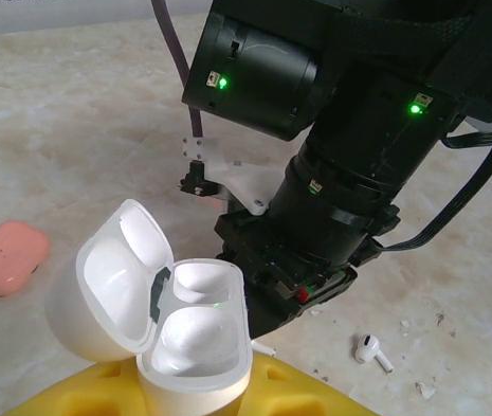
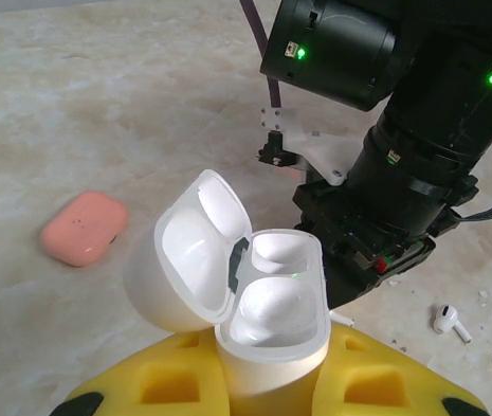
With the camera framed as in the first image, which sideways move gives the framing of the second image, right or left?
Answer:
Left.
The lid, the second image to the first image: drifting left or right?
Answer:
Left.
